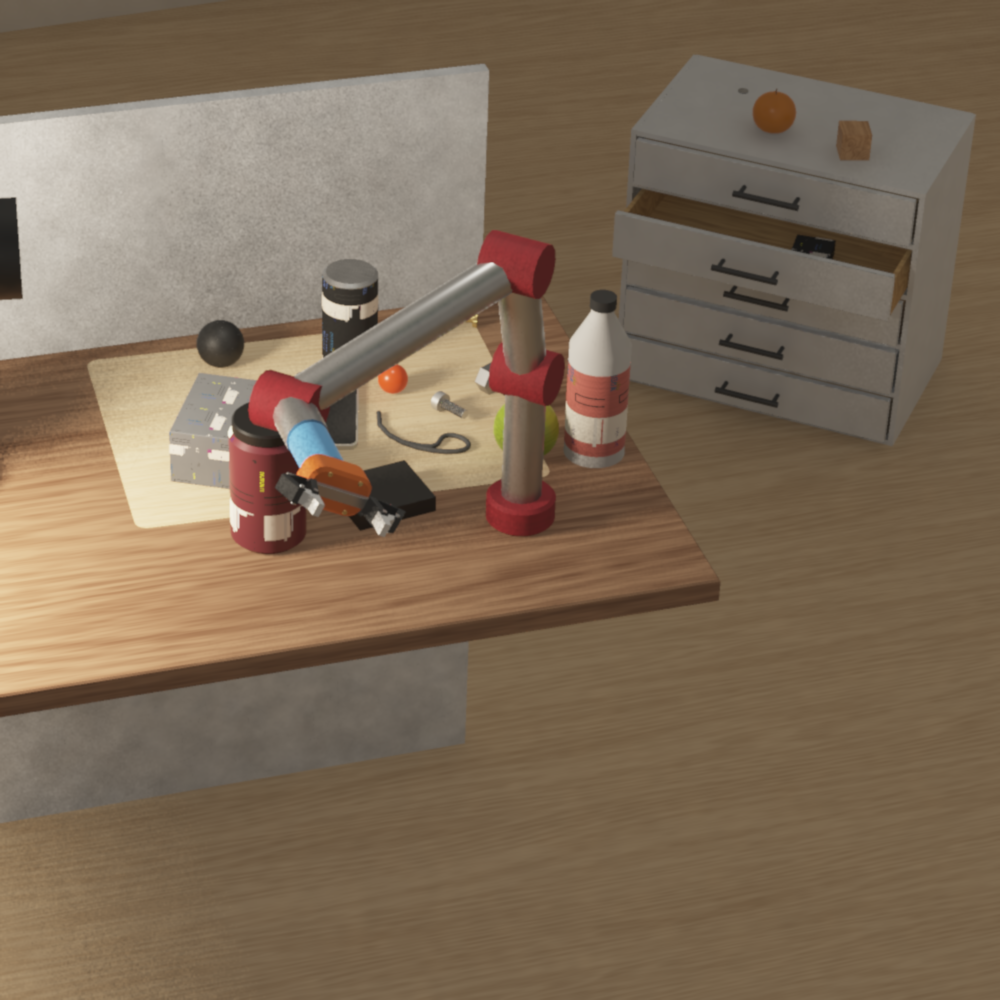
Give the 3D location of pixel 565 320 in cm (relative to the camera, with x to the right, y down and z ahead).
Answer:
(12.0, -33.0, 545.7)

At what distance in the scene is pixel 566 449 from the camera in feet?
11.114

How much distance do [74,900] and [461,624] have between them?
1.219 m

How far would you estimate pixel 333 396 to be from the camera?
3.016m

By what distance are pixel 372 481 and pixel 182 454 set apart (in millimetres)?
213

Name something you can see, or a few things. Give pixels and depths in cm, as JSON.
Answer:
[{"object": "bolt", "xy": [445, 403], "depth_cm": 344.9}, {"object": "bottle", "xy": [598, 386], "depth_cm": 331.4}]

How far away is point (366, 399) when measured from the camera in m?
3.477

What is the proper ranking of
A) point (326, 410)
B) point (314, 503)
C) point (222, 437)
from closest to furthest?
point (314, 503)
point (326, 410)
point (222, 437)

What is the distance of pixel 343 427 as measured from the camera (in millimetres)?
3412

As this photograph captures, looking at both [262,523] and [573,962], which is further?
[573,962]

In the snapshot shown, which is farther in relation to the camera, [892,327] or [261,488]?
[892,327]

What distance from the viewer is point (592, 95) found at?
6.205 meters

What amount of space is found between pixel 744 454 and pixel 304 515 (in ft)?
6.559

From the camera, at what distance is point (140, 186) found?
3.752 meters

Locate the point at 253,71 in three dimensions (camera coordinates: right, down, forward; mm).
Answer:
(-518, -900, 6242)

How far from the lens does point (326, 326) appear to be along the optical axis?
11.481ft

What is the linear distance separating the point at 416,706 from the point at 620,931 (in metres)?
0.486

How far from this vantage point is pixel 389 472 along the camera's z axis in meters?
3.317
